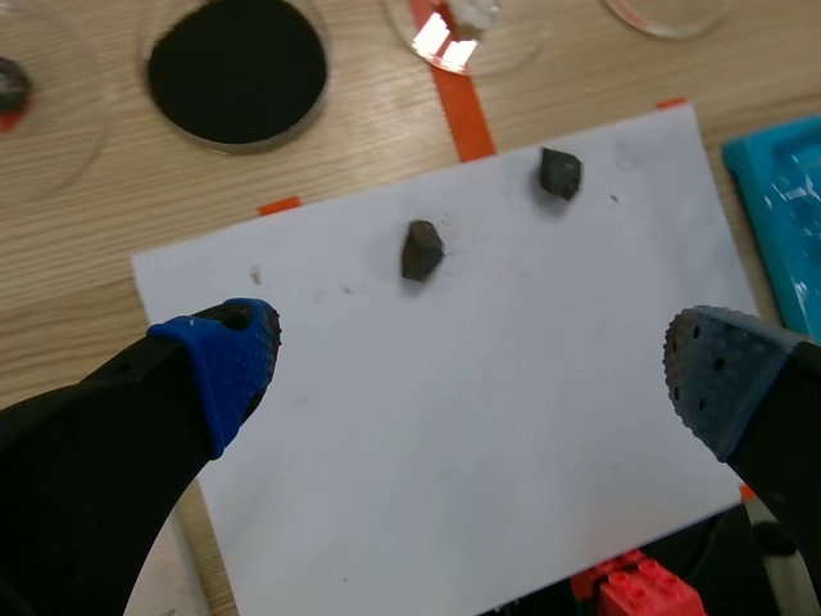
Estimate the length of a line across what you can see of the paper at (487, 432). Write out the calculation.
True span: about 21.1 cm
Endpoints: (411, 180), (535, 590)
Span in the image = sqrt((535 - 411)^2 + (590 - 180)^2) = 428 px
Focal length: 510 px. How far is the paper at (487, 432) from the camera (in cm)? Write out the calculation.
Depth = focal length * true span / span in the image = 510 * 21.1 / 428 = 25.1 cm
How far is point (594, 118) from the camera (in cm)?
26.8
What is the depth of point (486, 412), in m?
0.247
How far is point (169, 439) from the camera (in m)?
0.084
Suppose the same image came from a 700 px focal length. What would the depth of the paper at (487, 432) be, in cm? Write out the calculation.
Depth = focal length * true span / span in the image = 700 * 21.1 / 428 = 34.5 cm
